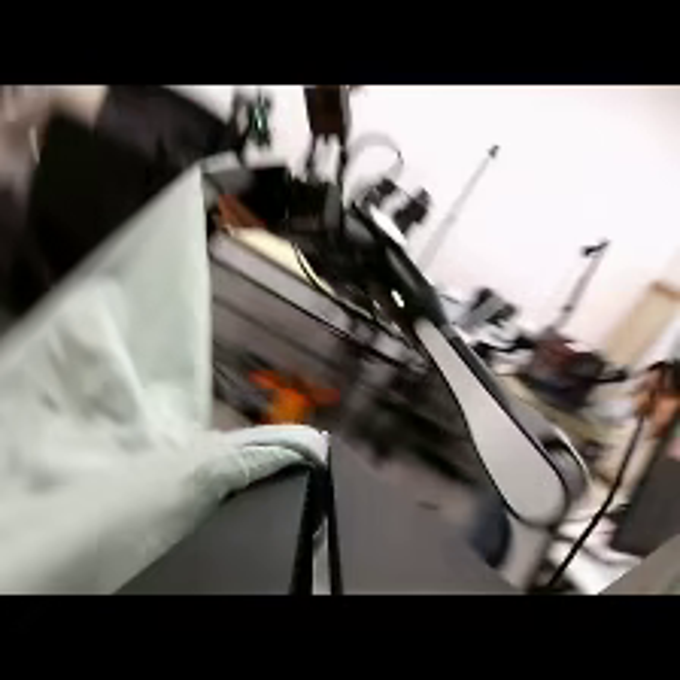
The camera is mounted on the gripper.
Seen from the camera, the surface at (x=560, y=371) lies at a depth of 2947 millimetres.
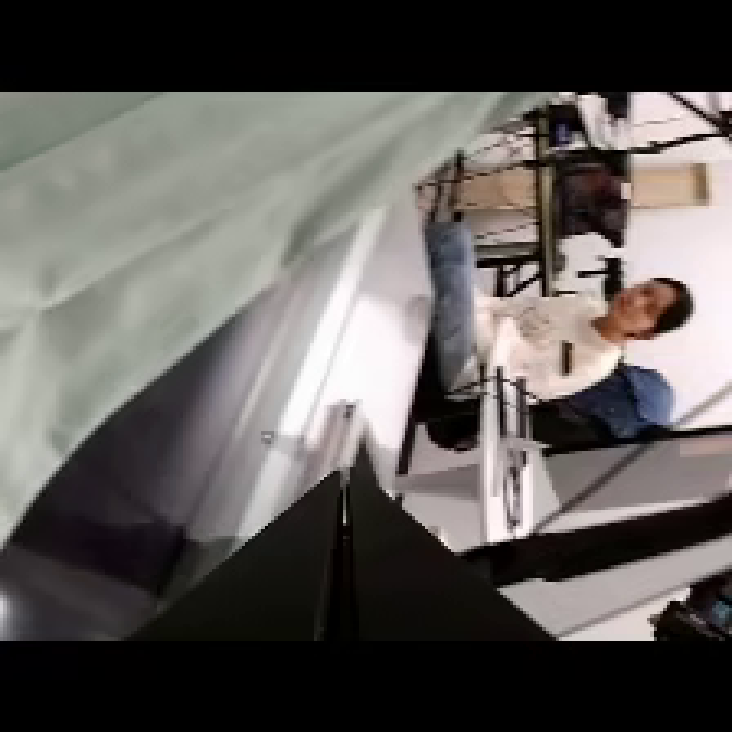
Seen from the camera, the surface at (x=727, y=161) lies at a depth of 4221 millimetres.
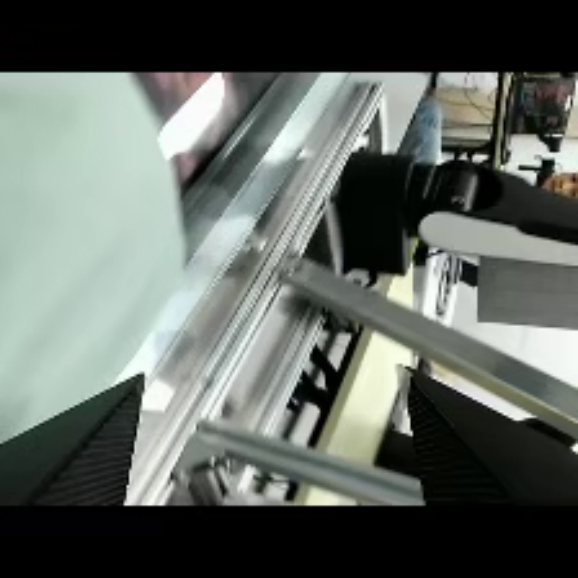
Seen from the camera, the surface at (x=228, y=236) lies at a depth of 476 millimetres.
